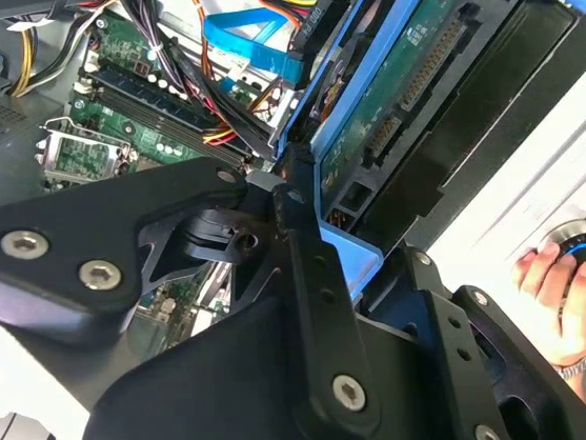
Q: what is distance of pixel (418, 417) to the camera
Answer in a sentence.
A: In this image, the depth of pixel (418, 417) is roughly 72 mm.
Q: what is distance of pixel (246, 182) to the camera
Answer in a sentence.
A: In this image, the depth of pixel (246, 182) is roughly 115 mm.
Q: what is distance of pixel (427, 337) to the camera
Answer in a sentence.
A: In this image, the depth of pixel (427, 337) is roughly 88 mm.
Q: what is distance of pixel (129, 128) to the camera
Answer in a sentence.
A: In this image, the depth of pixel (129, 128) is roughly 363 mm.
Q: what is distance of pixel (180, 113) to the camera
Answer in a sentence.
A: In this image, the depth of pixel (180, 113) is roughly 333 mm.
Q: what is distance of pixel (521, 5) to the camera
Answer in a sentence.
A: In this image, the depth of pixel (521, 5) is roughly 91 mm.
